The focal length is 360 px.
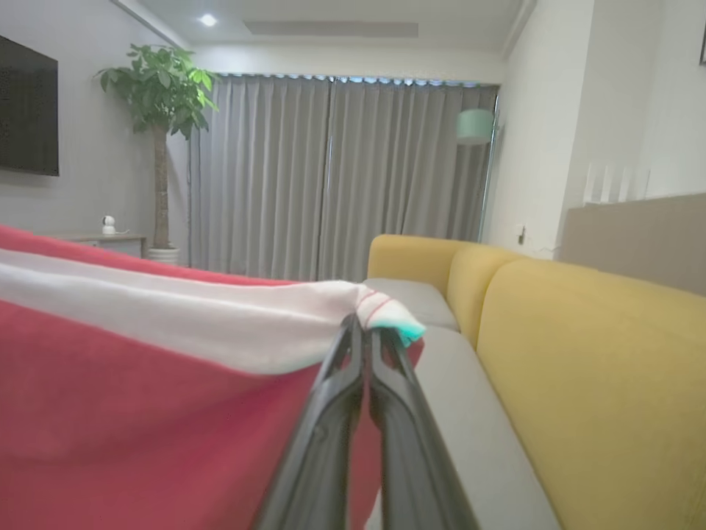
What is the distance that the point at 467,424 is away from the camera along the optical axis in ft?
2.334

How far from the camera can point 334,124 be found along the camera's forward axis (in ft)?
11.989

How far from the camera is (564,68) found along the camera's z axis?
5.791 ft

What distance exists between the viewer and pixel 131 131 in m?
3.103

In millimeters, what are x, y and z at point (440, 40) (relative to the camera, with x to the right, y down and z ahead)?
(778, -1983, 3307)

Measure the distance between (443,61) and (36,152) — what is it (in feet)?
10.564

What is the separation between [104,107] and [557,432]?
11.377 feet

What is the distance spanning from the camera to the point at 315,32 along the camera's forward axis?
3.406 meters

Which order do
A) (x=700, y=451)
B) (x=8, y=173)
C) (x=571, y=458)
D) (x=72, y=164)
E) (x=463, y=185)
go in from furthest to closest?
(x=463, y=185) > (x=72, y=164) > (x=8, y=173) > (x=571, y=458) > (x=700, y=451)

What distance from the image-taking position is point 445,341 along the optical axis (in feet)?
4.144

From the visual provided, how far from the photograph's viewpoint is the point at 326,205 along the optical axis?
372.7 centimetres

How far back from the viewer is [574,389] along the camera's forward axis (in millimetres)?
590

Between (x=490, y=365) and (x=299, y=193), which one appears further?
(x=299, y=193)

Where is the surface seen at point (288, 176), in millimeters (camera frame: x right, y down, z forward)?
(-649, -890, 3761)

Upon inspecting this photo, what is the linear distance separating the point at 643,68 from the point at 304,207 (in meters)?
2.858

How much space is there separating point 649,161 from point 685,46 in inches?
15.91

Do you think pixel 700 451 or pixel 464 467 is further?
pixel 464 467

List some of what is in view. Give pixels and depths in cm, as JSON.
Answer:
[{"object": "green lamp", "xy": [476, 125], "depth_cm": 290.6}]
